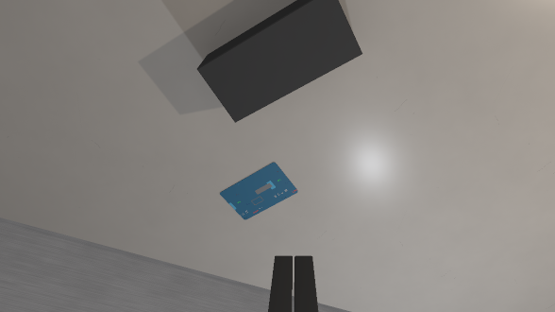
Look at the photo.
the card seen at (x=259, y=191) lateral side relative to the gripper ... Left.
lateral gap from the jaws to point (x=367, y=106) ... 0.08 m to the right.
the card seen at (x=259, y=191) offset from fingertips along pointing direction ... 0.29 m.
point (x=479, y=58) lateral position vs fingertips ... 0.19 m to the right.
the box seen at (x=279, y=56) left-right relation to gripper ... Left.
